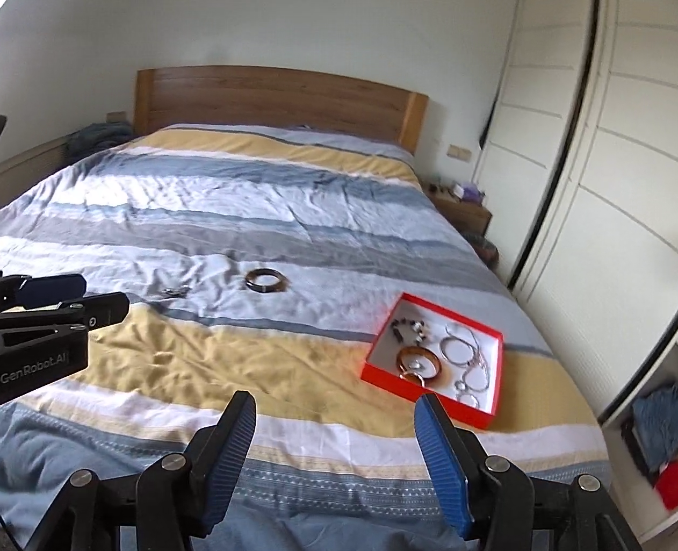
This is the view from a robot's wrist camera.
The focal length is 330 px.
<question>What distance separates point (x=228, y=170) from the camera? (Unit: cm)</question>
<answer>Somewhere near 123.6 cm.</answer>
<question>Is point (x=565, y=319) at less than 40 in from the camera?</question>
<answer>No.</answer>
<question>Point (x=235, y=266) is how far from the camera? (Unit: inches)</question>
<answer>25.1 in from the camera.</answer>
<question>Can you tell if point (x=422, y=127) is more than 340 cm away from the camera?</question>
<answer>No.</answer>
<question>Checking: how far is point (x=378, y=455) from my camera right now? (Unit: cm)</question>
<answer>Depth: 34.5 cm.</answer>
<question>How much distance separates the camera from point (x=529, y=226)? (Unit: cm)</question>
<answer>About 153.0 cm.</answer>
